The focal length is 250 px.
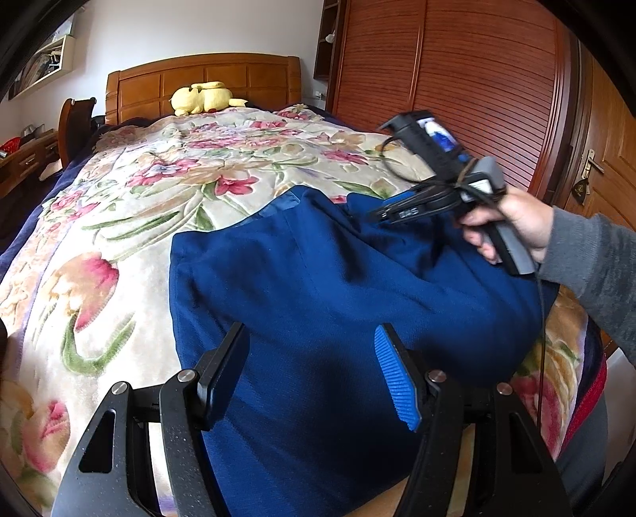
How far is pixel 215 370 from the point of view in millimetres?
76

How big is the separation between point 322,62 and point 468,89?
1155 millimetres

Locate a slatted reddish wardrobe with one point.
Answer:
(476, 78)

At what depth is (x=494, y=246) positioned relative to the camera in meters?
0.203

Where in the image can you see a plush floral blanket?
[131, 223]

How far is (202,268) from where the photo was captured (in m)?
0.198

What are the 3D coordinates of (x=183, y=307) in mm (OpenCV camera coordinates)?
(-93, 28, 160)

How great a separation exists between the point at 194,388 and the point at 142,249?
24.7 centimetres

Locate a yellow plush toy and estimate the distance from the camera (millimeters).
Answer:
[202, 97], 977 millimeters

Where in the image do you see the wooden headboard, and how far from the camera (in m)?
[239, 77], 1.144 m

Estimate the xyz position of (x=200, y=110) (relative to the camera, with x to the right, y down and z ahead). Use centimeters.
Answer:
(-59.2, -84.2, 100.9)

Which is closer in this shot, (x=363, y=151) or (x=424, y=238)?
(x=424, y=238)

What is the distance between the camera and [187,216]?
0.316 meters

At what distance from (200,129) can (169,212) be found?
33.81 inches

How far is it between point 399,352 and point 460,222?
7.18 inches

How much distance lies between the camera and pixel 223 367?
0.261 ft

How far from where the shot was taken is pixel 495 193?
0.164 metres

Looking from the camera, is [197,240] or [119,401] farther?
[197,240]

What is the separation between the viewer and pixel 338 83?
1.156 meters

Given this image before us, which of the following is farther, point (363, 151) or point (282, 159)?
point (363, 151)

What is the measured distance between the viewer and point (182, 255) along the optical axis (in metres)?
0.216
